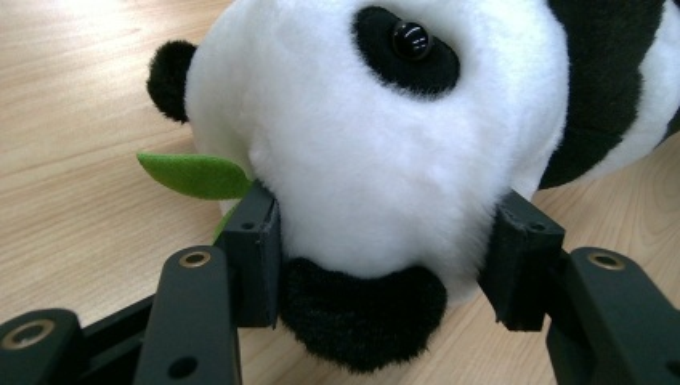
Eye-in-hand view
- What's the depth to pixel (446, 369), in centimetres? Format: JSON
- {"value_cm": 14.3}
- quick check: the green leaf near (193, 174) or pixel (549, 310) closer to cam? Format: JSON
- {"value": "pixel (549, 310)"}
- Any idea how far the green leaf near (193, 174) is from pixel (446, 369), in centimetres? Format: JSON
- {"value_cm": 12.5}
